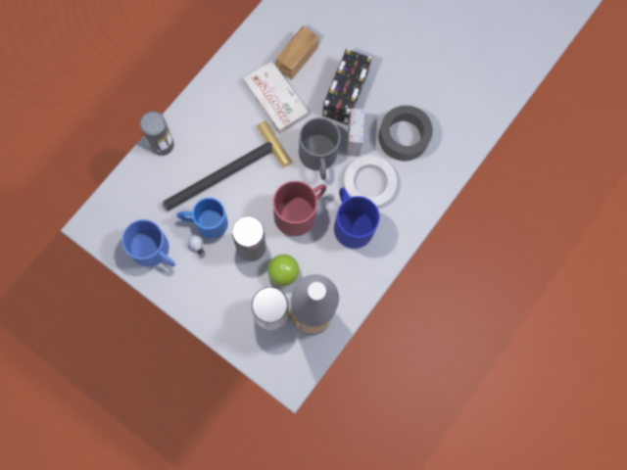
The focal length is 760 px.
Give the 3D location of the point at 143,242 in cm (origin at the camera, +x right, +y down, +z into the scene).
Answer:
(-36.5, 1.6, 162.4)

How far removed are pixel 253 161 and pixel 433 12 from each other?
56.5 centimetres

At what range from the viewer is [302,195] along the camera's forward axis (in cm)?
163.5

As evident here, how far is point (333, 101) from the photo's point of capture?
163.8cm

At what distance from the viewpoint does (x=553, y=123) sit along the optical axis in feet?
8.363

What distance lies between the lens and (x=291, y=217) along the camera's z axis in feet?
5.409

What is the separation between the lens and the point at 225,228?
5.332ft

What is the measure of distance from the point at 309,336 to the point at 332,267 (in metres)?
0.156

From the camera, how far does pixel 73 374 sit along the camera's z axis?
2.301 meters

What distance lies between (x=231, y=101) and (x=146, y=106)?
891 mm

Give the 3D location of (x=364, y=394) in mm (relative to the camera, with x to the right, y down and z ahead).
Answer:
(157, 487, 2317)

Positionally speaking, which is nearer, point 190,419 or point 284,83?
point 284,83

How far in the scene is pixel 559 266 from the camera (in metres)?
2.433

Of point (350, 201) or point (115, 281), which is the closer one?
point (350, 201)

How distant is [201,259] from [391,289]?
3.022ft

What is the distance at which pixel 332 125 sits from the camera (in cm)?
161.3

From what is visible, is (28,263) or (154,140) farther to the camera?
(28,263)

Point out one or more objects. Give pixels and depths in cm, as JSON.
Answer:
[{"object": "mug", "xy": [146, 243], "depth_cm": 162.4}]
